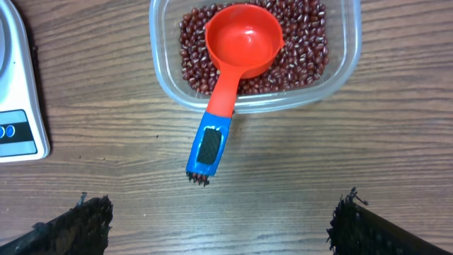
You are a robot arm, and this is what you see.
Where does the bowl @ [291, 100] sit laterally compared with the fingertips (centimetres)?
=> right: 5.1 cm
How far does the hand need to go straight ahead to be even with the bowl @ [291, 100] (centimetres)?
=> around 9.8 cm
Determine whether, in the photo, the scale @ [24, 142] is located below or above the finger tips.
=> above
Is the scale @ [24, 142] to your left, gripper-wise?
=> yes
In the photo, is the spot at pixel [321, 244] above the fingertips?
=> no
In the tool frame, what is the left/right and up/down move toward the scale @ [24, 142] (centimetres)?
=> left: 24.3 cm, down: 6.0 cm
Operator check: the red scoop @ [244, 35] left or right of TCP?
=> right
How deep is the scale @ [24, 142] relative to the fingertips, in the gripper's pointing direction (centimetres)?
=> around 16.9 cm
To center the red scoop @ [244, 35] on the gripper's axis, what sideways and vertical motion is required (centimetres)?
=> right: 1.8 cm, up: 6.0 cm
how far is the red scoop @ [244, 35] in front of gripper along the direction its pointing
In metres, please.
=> around 0.159 m
